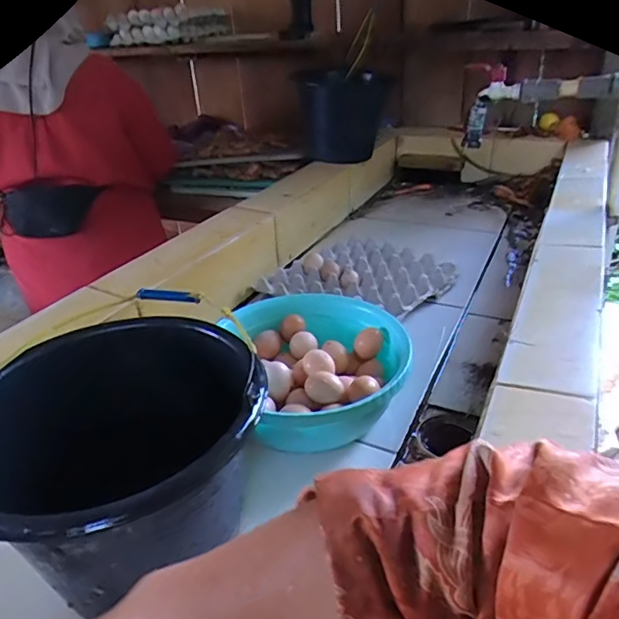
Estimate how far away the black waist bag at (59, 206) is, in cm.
132.2
